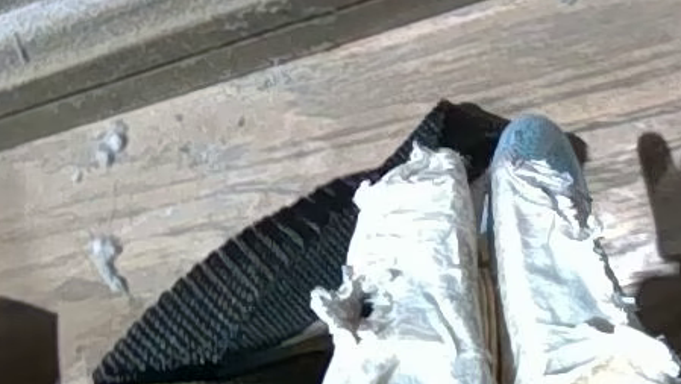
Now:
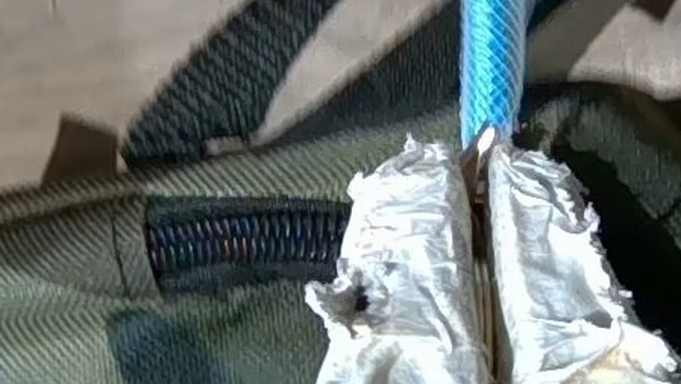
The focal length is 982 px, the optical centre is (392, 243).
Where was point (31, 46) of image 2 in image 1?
out of view
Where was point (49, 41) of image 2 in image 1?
out of view
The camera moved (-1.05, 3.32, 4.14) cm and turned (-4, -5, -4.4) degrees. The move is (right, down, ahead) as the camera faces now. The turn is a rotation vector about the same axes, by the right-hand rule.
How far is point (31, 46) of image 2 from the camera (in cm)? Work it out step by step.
In image 1: out of view, so can't triangulate
Depth ≈ 38.5 cm
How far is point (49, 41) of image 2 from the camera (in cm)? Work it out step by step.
In image 1: out of view, so can't triangulate
Depth ≈ 38.1 cm
